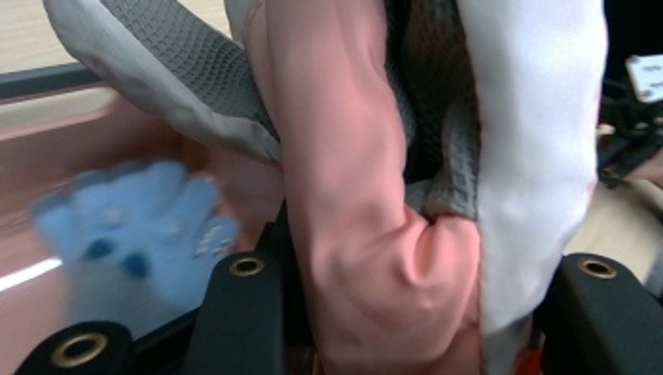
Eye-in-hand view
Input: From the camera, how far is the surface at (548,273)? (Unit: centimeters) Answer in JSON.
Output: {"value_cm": 7.1}
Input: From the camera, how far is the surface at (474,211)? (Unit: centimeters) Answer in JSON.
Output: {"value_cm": 6.7}
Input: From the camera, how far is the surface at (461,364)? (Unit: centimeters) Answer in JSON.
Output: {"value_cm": 7.1}
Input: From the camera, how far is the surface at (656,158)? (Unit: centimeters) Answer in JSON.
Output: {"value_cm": 38.8}
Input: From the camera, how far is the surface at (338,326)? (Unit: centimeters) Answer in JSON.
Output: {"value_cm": 7.3}
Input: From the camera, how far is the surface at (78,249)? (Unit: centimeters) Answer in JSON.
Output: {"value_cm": 23.0}
